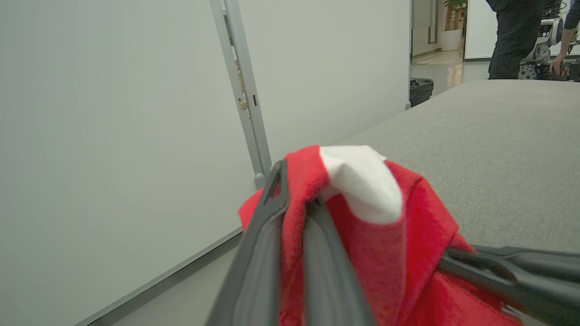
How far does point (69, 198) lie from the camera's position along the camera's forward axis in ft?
1.735

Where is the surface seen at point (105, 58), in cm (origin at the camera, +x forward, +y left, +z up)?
(51.0, 41.1, 23.4)

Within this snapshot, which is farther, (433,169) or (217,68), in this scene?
(217,68)

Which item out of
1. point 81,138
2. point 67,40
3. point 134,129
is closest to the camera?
point 67,40

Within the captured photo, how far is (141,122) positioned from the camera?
23.13 inches

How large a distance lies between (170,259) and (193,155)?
323 mm

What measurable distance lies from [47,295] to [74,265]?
0.088 m

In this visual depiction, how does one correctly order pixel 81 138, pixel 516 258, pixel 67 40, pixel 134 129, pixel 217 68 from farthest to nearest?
pixel 217 68
pixel 134 129
pixel 81 138
pixel 67 40
pixel 516 258

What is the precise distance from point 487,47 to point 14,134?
4.551m

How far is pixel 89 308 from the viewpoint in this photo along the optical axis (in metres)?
0.607

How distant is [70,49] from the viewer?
46.7cm

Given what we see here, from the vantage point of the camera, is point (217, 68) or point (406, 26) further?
point (406, 26)

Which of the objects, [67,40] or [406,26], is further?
[406,26]

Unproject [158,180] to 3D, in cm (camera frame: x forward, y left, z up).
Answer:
(64.7, 35.5, -4.7)

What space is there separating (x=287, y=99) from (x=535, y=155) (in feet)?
2.134

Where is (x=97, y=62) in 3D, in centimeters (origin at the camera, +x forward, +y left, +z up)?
(50.2, 42.3, 22.2)

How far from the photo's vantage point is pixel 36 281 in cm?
52.0

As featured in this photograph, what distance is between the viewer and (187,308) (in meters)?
0.682

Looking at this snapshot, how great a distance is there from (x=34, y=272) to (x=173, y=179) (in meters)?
0.367

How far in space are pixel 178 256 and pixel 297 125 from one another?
0.588 metres

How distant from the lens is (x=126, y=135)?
574 mm

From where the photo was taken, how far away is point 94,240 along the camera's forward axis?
1.907ft

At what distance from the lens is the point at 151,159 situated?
62.4 cm
